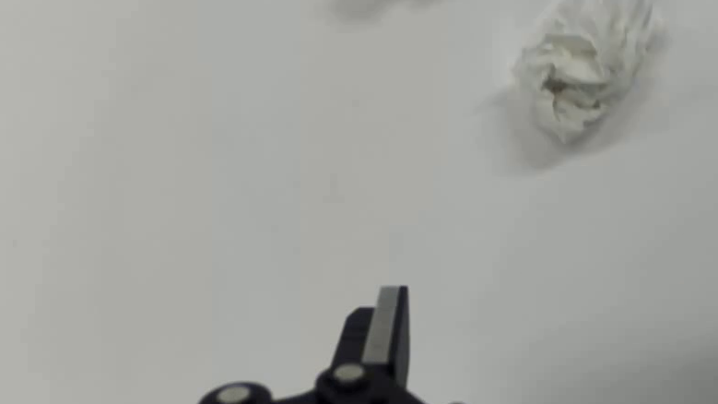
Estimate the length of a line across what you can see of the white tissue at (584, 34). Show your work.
True size ≈ 4.3 cm
Endpoints: (551, 11), (637, 72)
Size in the image = √((637 - 551)² + (72 - 11)²) = 105 px
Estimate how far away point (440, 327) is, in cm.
30.6
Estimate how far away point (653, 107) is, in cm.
28.2
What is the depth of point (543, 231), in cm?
29.5
